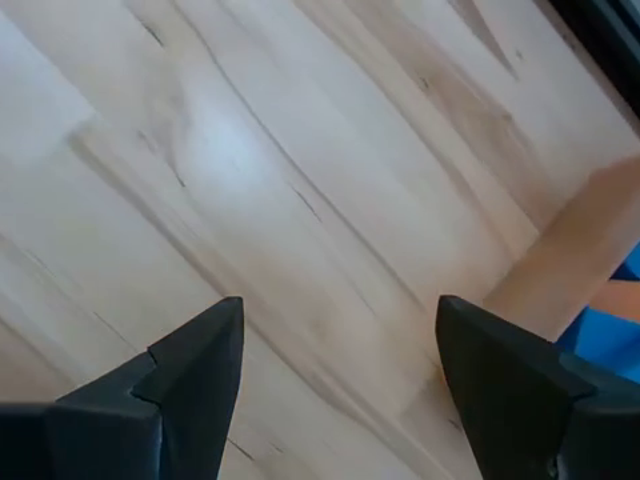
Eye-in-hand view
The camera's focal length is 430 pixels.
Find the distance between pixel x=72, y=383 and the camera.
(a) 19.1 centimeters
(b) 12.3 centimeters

(a)

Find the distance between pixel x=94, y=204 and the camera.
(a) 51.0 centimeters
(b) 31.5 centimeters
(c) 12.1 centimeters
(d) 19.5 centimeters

(d)

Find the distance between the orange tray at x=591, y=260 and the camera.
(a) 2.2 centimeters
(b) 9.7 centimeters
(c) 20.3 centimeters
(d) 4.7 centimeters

(c)

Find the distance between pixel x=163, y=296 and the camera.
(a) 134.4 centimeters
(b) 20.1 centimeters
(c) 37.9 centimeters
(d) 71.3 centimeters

(b)

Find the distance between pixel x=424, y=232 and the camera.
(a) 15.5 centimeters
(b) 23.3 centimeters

(b)

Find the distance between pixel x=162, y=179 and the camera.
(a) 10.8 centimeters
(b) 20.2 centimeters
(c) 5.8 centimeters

(b)

